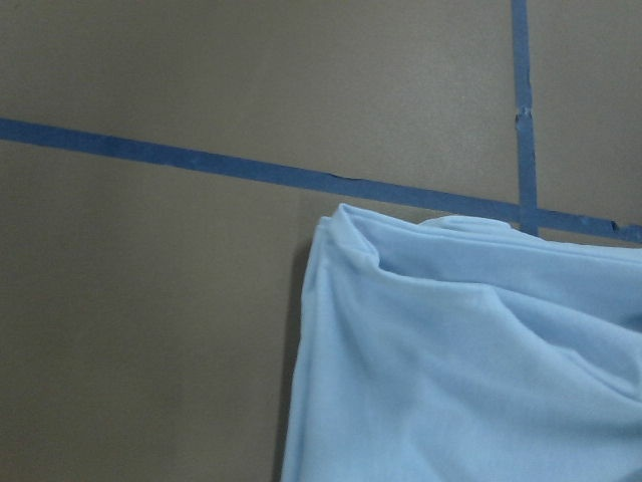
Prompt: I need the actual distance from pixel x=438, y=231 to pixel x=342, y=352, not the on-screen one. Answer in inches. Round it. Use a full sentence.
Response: The straight-line distance between pixel x=438, y=231 and pixel x=342, y=352 is 3 inches.

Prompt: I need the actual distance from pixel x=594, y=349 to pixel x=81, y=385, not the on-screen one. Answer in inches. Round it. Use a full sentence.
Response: The straight-line distance between pixel x=594, y=349 and pixel x=81, y=385 is 8 inches.

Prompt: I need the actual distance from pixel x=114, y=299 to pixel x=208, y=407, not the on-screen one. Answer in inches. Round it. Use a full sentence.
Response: The straight-line distance between pixel x=114, y=299 and pixel x=208, y=407 is 2 inches.

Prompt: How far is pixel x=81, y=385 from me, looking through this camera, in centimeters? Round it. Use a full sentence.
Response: Measured from the camera, pixel x=81, y=385 is 18 centimeters away.

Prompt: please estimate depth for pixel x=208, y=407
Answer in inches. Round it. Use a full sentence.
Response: The depth of pixel x=208, y=407 is 7 inches.

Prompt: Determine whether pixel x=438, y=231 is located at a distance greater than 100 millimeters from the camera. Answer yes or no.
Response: Yes

